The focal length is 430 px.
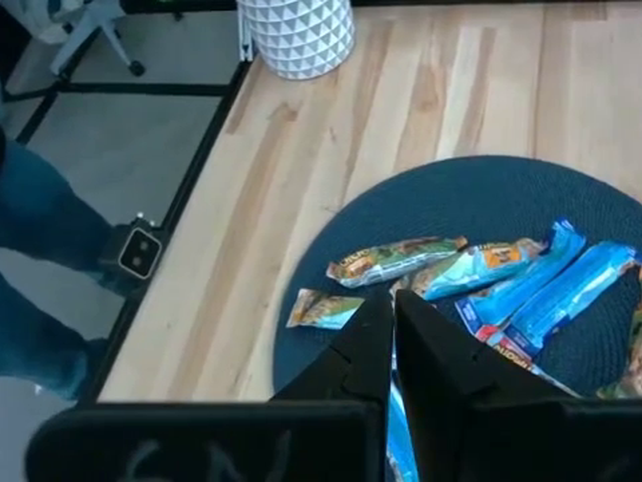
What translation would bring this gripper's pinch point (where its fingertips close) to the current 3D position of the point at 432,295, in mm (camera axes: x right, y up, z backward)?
(78, -30, -267)

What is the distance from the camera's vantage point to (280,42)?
51.6 centimetres

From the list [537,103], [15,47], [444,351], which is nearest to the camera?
[444,351]

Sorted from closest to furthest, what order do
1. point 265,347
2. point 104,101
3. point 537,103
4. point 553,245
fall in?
point 553,245 → point 265,347 → point 537,103 → point 104,101

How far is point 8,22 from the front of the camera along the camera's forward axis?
7.537 ft

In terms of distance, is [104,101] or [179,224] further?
[104,101]

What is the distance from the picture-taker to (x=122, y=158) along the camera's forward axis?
1853mm

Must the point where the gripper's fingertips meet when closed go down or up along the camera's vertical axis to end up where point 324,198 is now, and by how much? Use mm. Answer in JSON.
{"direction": "up", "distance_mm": 63}

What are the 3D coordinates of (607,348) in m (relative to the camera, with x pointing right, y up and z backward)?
(0.230, -0.087, -0.329)

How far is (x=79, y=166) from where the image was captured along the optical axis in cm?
189.9

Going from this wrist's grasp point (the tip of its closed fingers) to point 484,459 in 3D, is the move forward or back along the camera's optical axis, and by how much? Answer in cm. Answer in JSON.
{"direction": "back", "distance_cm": 5.6}

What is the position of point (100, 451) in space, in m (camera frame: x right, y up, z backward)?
(-0.017, -0.016, -0.035)

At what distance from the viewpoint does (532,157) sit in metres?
0.427

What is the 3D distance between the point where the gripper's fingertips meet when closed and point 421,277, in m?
0.276

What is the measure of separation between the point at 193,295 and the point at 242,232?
0.270 ft

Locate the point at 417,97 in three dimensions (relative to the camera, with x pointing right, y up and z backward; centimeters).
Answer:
(11.5, 17.0, -50.4)

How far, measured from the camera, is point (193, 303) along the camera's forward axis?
454mm

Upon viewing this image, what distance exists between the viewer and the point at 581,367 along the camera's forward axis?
1.071ft

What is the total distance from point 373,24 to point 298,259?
35.4 cm

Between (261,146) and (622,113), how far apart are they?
15.69 inches

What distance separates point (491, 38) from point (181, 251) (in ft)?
1.467

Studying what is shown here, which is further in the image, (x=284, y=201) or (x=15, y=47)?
(x=15, y=47)

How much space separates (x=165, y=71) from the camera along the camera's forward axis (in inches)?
81.27

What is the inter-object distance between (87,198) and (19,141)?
613 mm

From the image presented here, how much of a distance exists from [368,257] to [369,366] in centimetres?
33.5

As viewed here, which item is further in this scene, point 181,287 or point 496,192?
point 181,287

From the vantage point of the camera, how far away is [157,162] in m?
1.786
